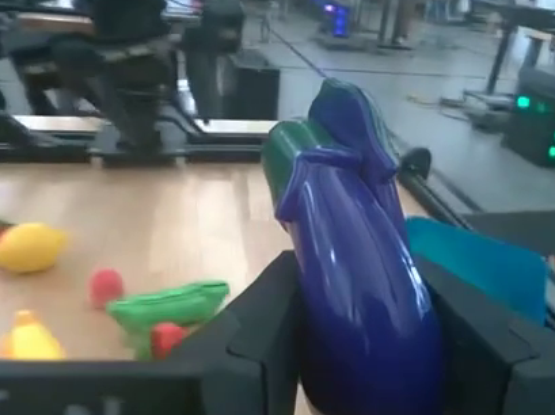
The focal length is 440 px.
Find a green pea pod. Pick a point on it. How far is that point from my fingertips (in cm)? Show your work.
Where the fingertips would meet: at (354, 287), depth ≈ 10.9 cm
Green pea pod: at (183, 307), depth ≈ 34.7 cm
Forward = object depth − fingertip depth = 34.7 − 10.9 = 23.8 cm
Right of the fingertips ≈ -11.1 cm
Down from the fingertips ≈ 5.6 cm
Distance = √(forward² + right² + down²) = √(23.8² + (-11.1)² + 5.6²) = 26.9 cm
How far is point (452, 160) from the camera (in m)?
3.195
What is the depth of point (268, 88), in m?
2.507
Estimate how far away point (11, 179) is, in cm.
54.1
